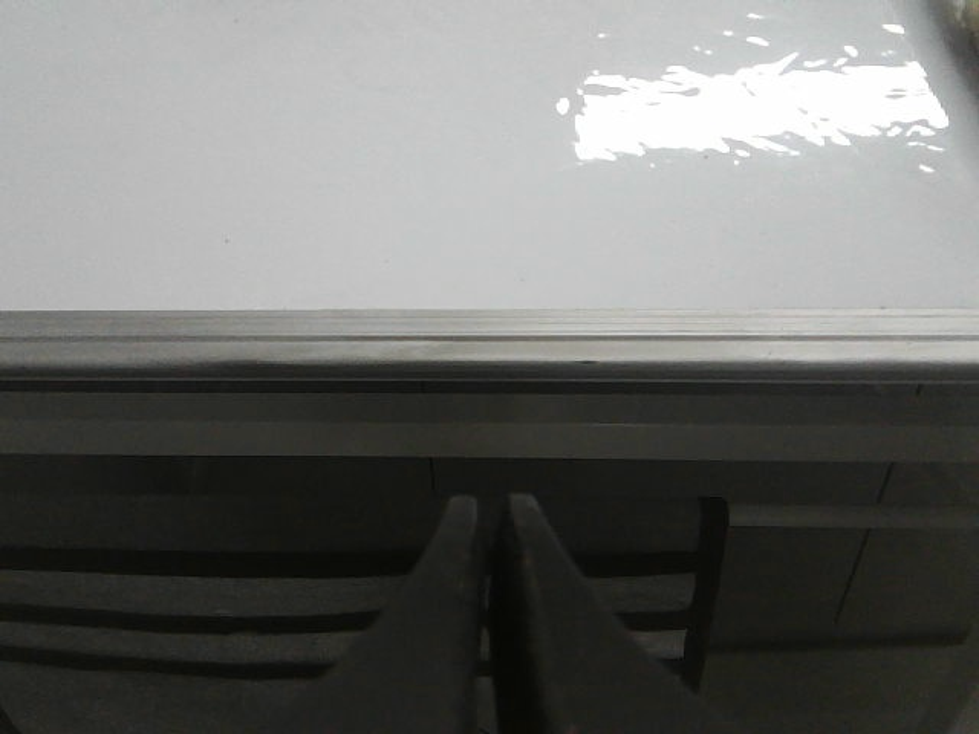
From the wrist camera view, how far is the whiteboard at (308, 153) from the fingertips? 7.1 inches
